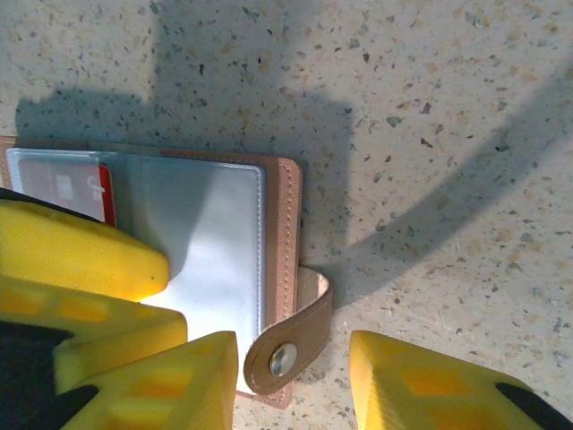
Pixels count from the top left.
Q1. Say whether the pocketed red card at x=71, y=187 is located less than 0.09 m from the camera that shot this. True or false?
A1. False.

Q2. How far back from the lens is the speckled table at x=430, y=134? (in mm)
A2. Roughly 106 mm.

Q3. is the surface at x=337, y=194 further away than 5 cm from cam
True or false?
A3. True.

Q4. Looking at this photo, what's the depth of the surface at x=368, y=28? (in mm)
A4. Roughly 105 mm.

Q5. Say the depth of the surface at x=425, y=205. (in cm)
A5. Roughly 11 cm.

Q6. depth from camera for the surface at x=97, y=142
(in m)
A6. Roughly 0.16 m.

